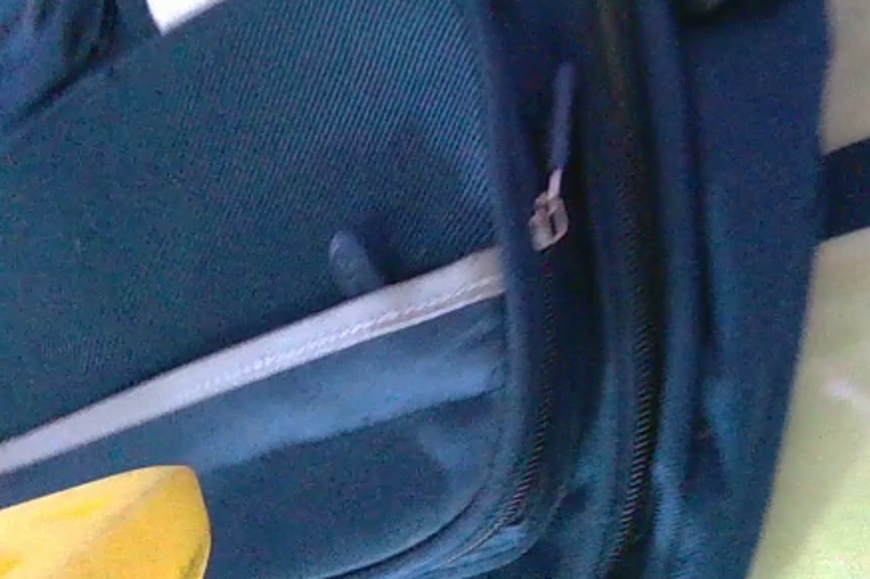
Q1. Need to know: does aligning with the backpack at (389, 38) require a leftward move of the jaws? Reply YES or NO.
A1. YES.

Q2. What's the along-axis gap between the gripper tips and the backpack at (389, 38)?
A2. 117 mm.

